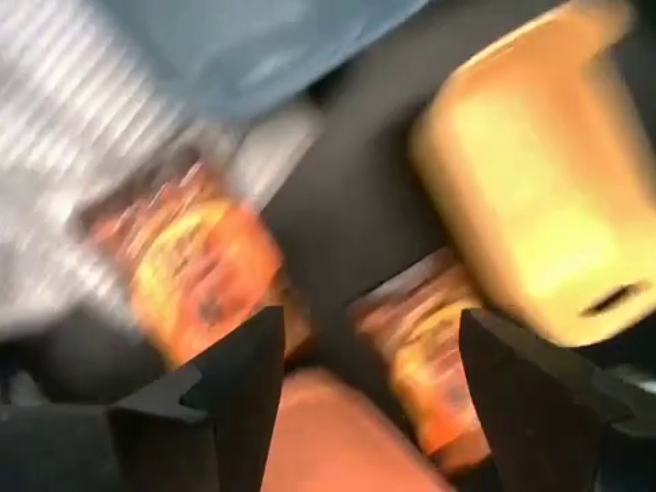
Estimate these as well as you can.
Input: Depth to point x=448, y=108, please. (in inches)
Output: The depth is 9.9 inches.
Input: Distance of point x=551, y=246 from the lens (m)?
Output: It's 0.275 meters away.
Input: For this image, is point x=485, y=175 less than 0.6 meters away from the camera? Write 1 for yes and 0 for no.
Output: 1
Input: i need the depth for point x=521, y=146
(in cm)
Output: It's roughly 26.5 centimeters from the lens.
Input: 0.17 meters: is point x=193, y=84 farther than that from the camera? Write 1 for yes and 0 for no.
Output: 1
